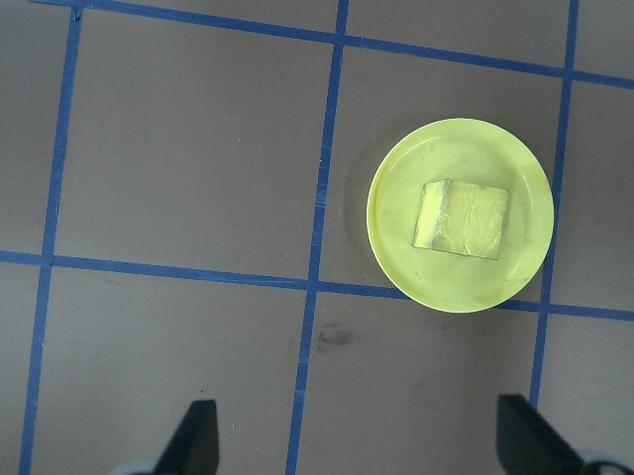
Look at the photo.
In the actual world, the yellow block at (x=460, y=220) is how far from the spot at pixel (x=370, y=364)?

They're about 16.5 centimetres apart.

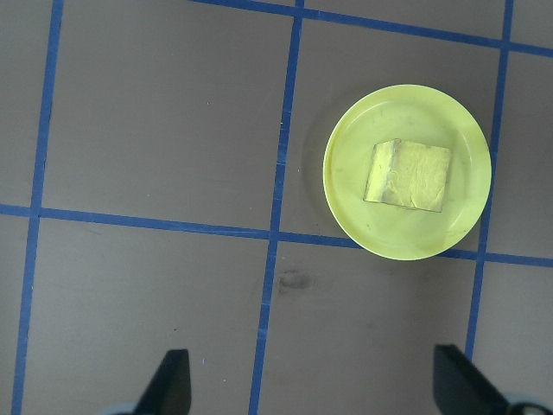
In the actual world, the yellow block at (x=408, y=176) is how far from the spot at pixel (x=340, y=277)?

They're about 13.2 centimetres apart.

